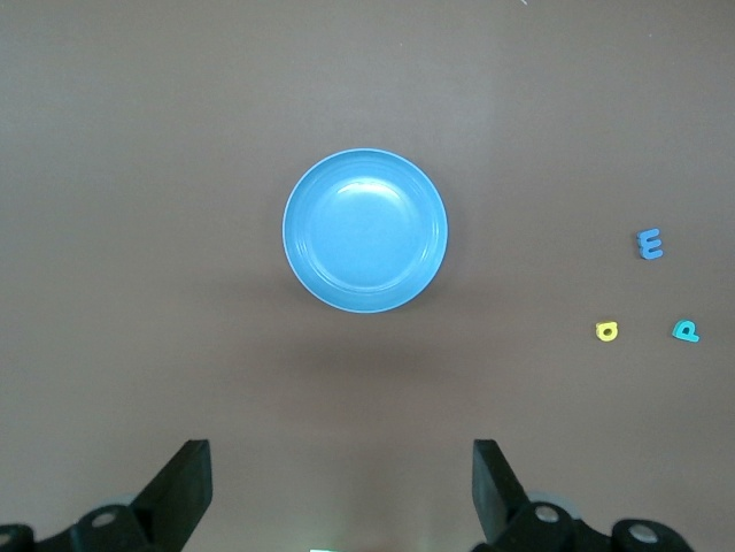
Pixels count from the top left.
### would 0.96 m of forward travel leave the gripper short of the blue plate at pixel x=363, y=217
no

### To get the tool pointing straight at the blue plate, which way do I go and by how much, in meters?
right by 0.000 m, up by 0.105 m

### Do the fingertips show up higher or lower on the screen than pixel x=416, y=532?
higher

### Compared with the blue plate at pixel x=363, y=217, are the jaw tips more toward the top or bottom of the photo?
bottom

